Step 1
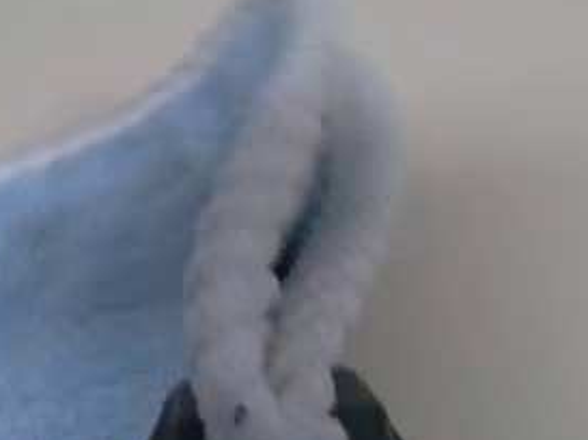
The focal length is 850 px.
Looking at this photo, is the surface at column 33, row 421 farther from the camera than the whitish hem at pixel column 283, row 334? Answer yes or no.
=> yes
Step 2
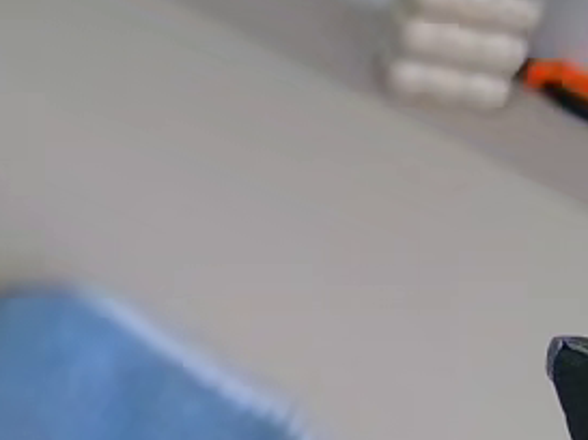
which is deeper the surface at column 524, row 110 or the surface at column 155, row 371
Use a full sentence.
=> Of the surface at column 524, row 110 and the surface at column 155, row 371, the more distant from the viewpoint is the surface at column 524, row 110.
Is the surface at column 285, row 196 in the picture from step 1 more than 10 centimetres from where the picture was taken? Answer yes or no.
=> no
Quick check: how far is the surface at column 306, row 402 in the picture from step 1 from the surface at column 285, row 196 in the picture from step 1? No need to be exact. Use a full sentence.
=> As the crow flies, the surface at column 306, row 402 in the picture from step 1 to the surface at column 285, row 196 in the picture from step 1 is 2 centimetres.
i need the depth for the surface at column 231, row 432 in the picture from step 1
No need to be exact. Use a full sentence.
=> The estimated depth of the surface at column 231, row 432 in the picture from step 1 from the camera is 7 centimetres.
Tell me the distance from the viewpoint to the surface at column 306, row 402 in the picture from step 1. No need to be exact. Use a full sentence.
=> The scene depth at the surface at column 306, row 402 in the picture from step 1 is 7 centimetres.
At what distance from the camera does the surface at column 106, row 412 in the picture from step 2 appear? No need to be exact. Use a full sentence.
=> The surface at column 106, row 412 in the picture from step 2 has a depth from the camera of 23 centimetres.
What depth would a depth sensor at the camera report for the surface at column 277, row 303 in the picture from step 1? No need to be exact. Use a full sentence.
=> The surface at column 277, row 303 in the picture from step 1 sits 8 centimetres from the camera.
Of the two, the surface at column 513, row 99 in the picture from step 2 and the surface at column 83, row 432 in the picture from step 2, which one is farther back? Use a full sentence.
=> For the surface at column 513, row 99 in the picture from step 2 versus the surface at column 83, row 432 in the picture from step 2, the deeper object is the surface at column 513, row 99 in the picture from step 2.
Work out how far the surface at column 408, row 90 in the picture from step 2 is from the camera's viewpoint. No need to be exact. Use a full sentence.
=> The estimated depth of the surface at column 408, row 90 in the picture from step 2 from the camera is 61 centimetres.
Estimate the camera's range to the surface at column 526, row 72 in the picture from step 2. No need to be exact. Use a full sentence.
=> The surface at column 526, row 72 in the picture from step 2 sits 70 centimetres from the camera.
